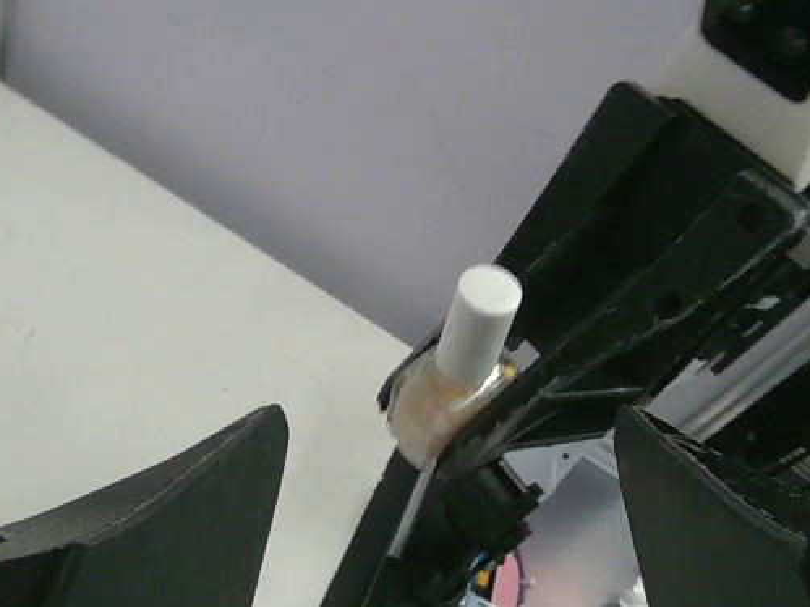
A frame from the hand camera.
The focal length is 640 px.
<question>Would reaching the white cap at pixel column 490, row 295 require the gripper fingertips to move farther than 0.5 inches in a straight line? (yes/no)</question>
<answer>Yes</answer>
<question>In the image, does the white cap at pixel column 490, row 295 appear up or down from the bottle?</question>
<answer>Up</answer>
